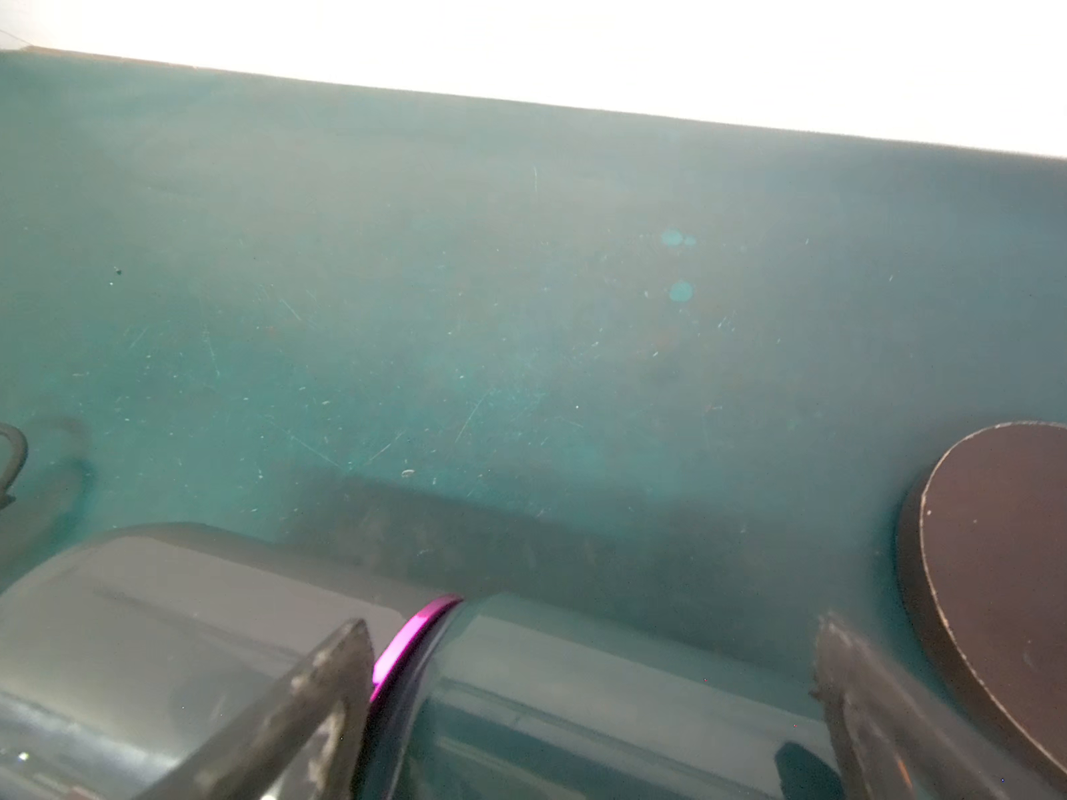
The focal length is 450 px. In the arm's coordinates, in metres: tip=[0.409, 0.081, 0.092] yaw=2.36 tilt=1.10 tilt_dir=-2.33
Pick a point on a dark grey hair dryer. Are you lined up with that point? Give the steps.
Dark grey hair dryer: at (173, 644)
Spot straight below the gripper: (602, 687)
Gap right in the image ≈ -0.110 m
Gap up in the image ≈ 0.003 m
Image right, in the arm's axes = (cos(yaw), sin(yaw)) = (cos(2.36), sin(2.36)) = (-0.710, 0.704)
Image up, in the arm's axes = (-sin(yaw), cos(yaw)) = (-0.704, -0.710)
Move = gap right × image right + gap up × image up = -0.110 × (-0.710, 0.704) + 0.003 × (-0.704, -0.710) = (0.076, -0.080) m
Goal = tip + move = (0.409, 0.081) + (0.076, -0.080) = (0.485, 0.001) m
Distance to move = √(0.076² + (-0.080)²) = 0.110 m
Lined up (within 0.02 m)? 0.110 ≥ 0.02, so no
